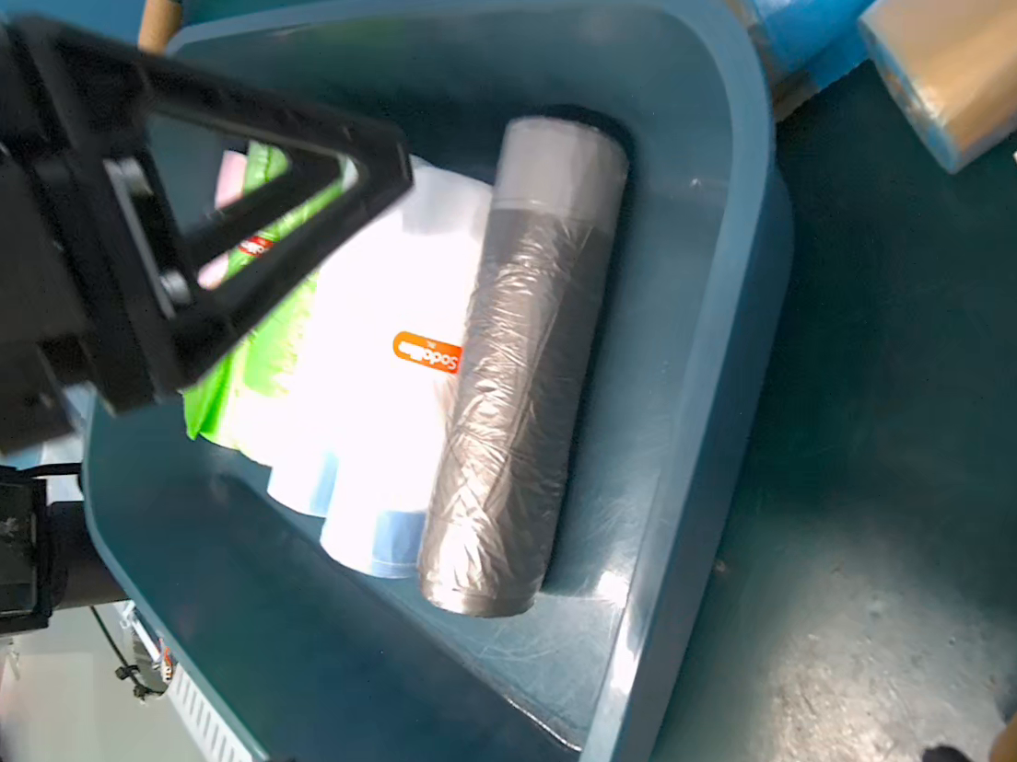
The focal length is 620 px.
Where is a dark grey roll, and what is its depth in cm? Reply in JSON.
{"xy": [560, 169], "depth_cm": 19.8}
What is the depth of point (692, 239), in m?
0.212
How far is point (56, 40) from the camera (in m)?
0.106
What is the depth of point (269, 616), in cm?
29.2
